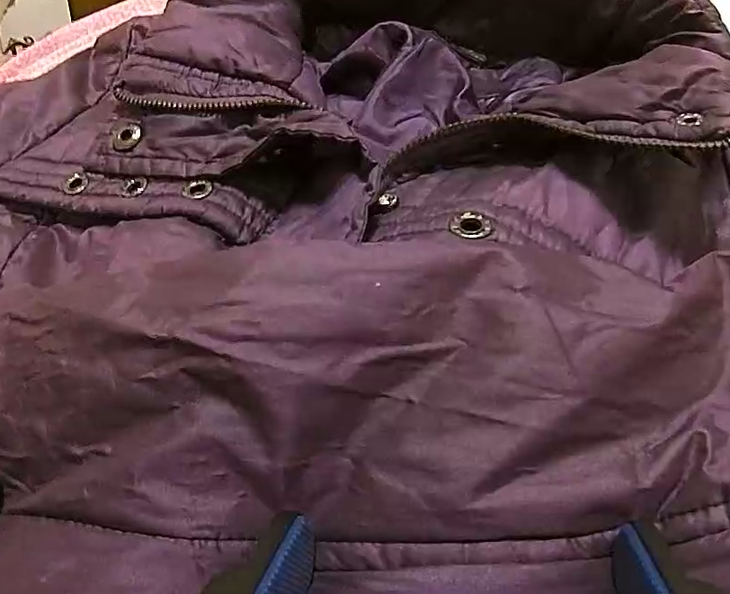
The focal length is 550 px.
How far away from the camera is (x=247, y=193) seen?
19.6 cm

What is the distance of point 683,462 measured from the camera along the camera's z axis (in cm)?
10.0

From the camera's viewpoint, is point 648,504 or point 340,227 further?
point 340,227

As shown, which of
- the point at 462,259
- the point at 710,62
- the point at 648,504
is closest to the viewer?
the point at 648,504

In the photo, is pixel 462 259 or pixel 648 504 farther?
pixel 462 259

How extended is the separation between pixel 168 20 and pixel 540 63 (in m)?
0.181

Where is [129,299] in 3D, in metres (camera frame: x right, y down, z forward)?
(-0.058, -0.001, 0.128)

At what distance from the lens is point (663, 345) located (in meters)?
0.114

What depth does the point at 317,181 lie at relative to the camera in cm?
19.1

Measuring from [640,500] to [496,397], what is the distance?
0.126 ft

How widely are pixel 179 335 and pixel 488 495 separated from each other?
7.5 cm

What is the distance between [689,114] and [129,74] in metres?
0.216

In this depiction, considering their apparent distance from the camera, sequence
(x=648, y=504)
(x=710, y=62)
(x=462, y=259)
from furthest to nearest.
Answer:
(x=710, y=62)
(x=462, y=259)
(x=648, y=504)

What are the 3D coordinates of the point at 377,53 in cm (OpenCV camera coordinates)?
(0.2, -11.7, 24.7)

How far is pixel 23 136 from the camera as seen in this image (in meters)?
0.220

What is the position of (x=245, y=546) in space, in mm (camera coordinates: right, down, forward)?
(-27, 52, 109)

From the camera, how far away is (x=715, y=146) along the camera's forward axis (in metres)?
0.136

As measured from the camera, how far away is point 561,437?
0.106 m

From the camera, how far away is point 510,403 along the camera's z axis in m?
0.110

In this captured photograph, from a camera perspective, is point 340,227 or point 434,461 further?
point 340,227

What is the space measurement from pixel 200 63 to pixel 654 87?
17.6cm

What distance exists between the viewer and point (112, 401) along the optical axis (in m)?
0.119

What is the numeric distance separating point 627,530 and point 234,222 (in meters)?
0.153
